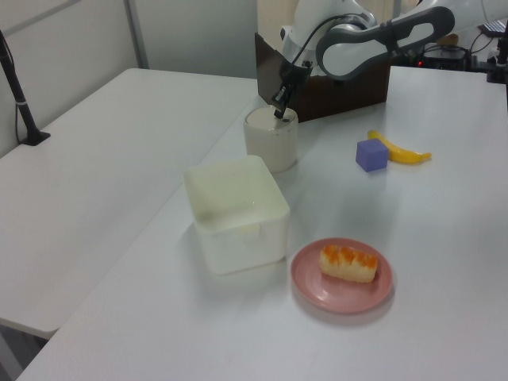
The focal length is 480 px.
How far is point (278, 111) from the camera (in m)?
1.224
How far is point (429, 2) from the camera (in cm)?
87.4
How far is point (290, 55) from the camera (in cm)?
107.7
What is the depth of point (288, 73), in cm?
111.3
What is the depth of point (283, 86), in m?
1.140
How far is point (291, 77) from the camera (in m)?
1.115
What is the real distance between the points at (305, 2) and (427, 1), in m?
0.242
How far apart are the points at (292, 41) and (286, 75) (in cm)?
8.5
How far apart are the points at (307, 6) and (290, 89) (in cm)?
21.5
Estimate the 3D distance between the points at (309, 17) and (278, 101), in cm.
21.3
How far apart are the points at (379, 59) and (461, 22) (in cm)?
15.4
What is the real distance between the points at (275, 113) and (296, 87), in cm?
9.1
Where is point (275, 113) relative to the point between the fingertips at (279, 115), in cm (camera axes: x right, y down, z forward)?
-0.9, -0.1, -1.6
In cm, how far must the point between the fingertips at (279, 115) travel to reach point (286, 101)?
6.6
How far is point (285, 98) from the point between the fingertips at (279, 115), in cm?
7.0
